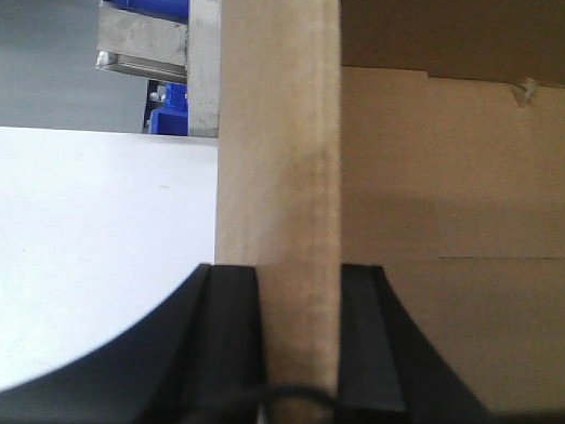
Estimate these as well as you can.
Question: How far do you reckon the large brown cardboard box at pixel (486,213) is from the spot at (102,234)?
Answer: 418mm.

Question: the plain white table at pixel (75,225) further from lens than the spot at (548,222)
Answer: Yes.

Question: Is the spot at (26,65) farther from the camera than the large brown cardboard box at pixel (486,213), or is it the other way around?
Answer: The spot at (26,65).

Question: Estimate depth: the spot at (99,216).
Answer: 619mm.

